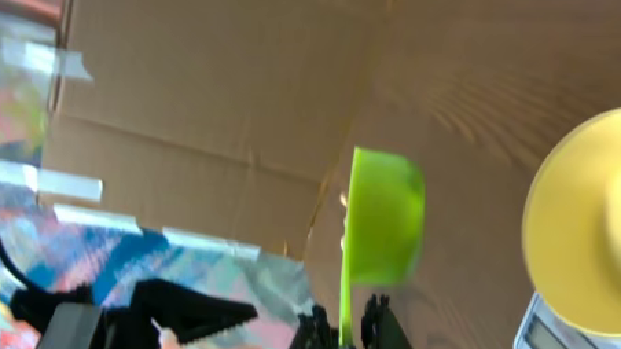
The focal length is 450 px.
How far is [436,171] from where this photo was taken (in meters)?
0.57

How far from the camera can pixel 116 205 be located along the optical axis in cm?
102.2

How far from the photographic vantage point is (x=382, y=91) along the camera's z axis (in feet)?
2.80

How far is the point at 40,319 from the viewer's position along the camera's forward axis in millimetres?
251

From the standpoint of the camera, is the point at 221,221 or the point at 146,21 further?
the point at 221,221

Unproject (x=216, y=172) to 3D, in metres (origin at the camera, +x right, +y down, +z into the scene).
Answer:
(-0.211, -0.004, 1.024)

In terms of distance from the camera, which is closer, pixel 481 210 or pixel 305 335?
pixel 305 335

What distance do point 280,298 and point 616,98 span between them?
0.97m

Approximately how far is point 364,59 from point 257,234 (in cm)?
48.2

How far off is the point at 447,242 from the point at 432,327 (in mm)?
98

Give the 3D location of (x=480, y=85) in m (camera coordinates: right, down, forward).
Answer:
(0.203, -0.106, 0.524)

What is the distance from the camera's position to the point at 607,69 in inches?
13.70

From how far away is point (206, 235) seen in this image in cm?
107.7

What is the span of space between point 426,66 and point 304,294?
28.11 inches

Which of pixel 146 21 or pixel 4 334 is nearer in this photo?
pixel 146 21

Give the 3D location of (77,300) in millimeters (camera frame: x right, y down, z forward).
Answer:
(-133, 72, 260)

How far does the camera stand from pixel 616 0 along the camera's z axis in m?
0.36

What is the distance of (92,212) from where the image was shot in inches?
40.20

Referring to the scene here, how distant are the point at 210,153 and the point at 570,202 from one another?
0.83 meters

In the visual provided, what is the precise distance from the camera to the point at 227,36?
92.5 cm

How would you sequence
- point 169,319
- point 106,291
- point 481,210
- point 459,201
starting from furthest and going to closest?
point 106,291 → point 459,201 → point 481,210 → point 169,319

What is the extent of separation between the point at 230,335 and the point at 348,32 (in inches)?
32.48

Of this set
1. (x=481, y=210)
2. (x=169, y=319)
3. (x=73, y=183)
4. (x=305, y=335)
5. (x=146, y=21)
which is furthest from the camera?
(x=73, y=183)
